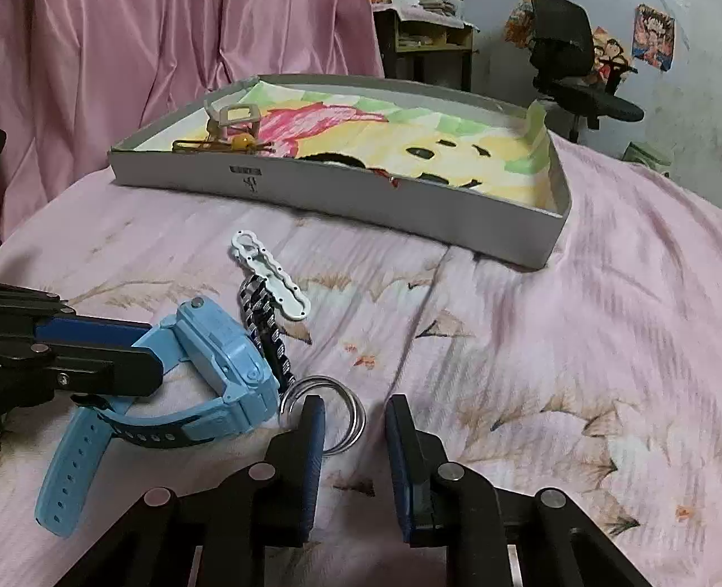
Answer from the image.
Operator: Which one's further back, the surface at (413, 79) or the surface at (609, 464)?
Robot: Probably the surface at (413, 79).
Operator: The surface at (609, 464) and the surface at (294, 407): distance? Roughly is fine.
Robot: I get 12 centimeters.
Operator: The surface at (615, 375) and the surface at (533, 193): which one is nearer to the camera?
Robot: Looks like the surface at (615, 375).
